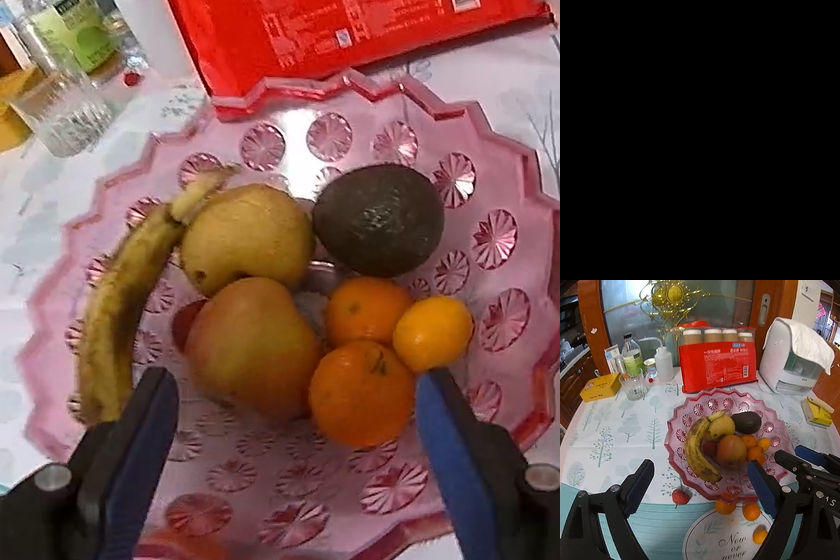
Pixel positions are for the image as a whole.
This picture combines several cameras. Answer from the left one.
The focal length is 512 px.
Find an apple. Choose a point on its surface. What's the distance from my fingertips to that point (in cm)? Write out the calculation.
Where the fingertips would meet: pixel (300, 383), depth ≈ 12.9 cm
Apple: pixel (253, 346), depth ≈ 20.8 cm
Forward = object depth − fingertip depth = 20.8 − 12.9 = 7.9 cm
Right of the fingertips ≈ -1.9 cm
Down from the fingertips ≈ 0.6 cm
Total distance = √(forward² + right² + down²) = √(7.9² + (-1.9)² + 0.6²) = 8.1 cm
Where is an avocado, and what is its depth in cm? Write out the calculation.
Position in the image: (379, 221)
Opposite edges: (331, 258), (431, 181)
Apparent size = √((431 − 331)² + (258 − 181)²) = 126 px
Physical size ≈ 6.2 cm
Distance from the camera = focal length × physical size ÷ apparent size = 512 × 6.2 ÷ 126 = 25.2 cm
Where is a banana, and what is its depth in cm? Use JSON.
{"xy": [120, 313], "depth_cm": 24.5}
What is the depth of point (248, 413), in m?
0.216
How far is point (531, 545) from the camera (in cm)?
6.0
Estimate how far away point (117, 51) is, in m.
0.530
